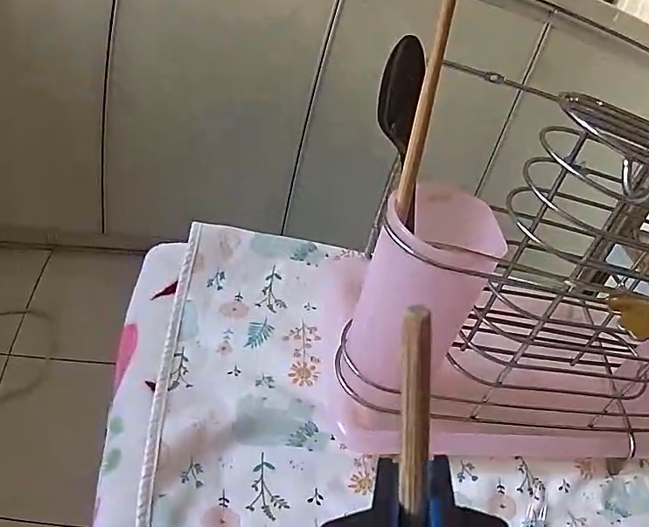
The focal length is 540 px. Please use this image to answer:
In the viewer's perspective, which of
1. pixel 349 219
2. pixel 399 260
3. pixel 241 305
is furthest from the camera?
pixel 349 219

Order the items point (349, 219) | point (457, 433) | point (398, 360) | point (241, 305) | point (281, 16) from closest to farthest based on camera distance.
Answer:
point (398, 360), point (457, 433), point (241, 305), point (281, 16), point (349, 219)

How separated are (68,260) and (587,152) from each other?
1.195 meters

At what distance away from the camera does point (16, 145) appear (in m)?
0.973

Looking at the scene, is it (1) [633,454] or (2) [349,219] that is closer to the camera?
(1) [633,454]

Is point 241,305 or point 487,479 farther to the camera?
point 241,305

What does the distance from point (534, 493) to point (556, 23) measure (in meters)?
0.922

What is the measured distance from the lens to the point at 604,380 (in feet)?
1.191

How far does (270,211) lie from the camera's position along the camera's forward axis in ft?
3.766

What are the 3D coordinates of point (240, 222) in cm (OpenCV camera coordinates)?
(-18.2, -9.1, 116.0)

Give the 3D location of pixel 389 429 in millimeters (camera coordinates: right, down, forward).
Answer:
(39, 101, 316)

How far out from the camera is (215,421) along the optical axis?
320mm

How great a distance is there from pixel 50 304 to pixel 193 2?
650 mm

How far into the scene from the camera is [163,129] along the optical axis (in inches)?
39.57

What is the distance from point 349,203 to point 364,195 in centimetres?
3.7

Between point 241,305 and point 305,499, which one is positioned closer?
point 305,499

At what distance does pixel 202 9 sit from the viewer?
86.9cm

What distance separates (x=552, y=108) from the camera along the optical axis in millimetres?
1036

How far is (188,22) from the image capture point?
87.9 cm

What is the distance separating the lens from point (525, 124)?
1.058 m

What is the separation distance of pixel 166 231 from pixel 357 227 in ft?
1.385

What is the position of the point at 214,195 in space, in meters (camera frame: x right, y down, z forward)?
(-0.231, -0.145, 1.110)

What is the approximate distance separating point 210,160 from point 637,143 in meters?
0.938
